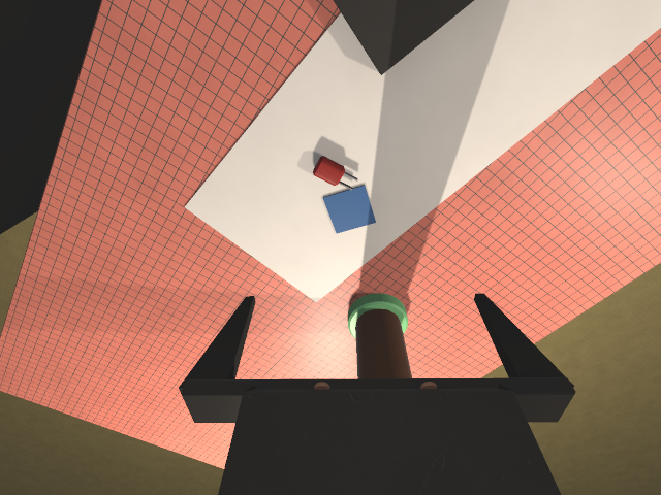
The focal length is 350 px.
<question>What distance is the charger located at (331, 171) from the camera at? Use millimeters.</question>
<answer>398</answer>
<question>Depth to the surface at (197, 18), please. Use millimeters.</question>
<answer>336</answer>
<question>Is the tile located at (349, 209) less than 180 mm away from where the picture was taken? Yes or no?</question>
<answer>no</answer>
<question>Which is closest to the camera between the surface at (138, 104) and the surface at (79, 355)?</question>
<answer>surface at (138, 104)</answer>
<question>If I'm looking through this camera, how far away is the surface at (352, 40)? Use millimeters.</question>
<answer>342</answer>
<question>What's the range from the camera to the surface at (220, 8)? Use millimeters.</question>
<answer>332</answer>
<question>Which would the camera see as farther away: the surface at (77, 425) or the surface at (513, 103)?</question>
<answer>surface at (77, 425)</answer>
